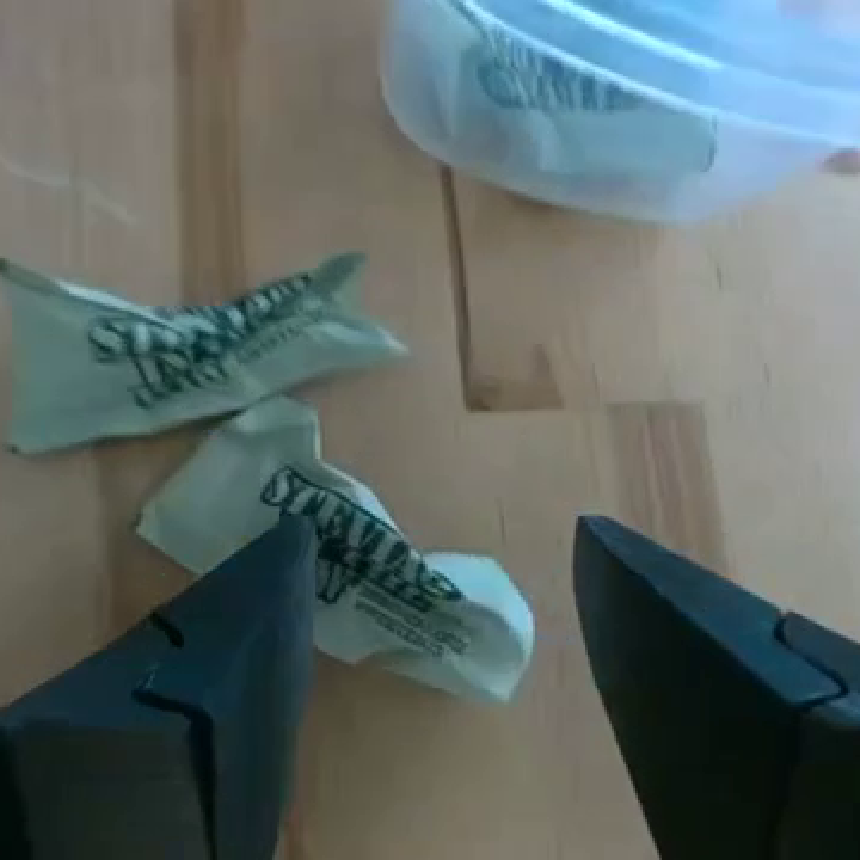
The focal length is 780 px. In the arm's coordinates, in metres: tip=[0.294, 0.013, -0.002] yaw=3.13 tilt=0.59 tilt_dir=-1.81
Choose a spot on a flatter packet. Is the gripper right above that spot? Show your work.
Flatter packet: at (424, 617)
Spot straight below the gripper: (462, 559)
Gap right in the picture ≈ -0.006 m
Gap up in the picture ≈ -0.008 m
Picture right, in the arm's axes = (cos(yaw), sin(yaw)) = (cos(3.13), sin(3.13)) = (-1.000, 0.012)
Picture up, in the arm's axes = (-sin(yaw), cos(yaw)) = (-0.012, -1.000)
Move = gap right × picture right + gap up × picture up = -0.006 × (-1.000, 0.012) + (-0.008) × (-0.012, -1.000) = (0.006, 0.008) m
New position = tip + move = (0.294, 0.013) + (0.006, 0.008) = (0.300, 0.021) m
Distance to move = √(0.006² + 0.008²) = 0.010 m
Lined up (within 0.02 m)? 0.010 < 0.02, so yes
